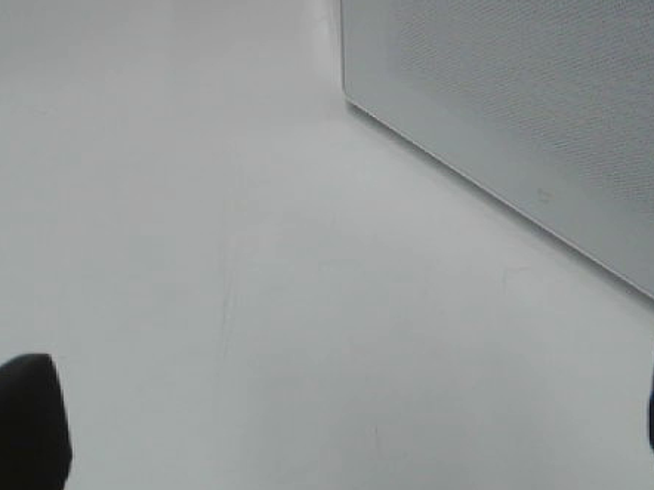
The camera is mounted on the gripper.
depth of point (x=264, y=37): 60.4 cm
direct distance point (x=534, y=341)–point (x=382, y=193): 14.2 cm
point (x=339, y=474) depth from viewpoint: 36.8 cm
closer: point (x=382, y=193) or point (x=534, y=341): point (x=534, y=341)
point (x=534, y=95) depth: 39.0 cm
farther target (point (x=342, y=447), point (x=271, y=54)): point (x=271, y=54)
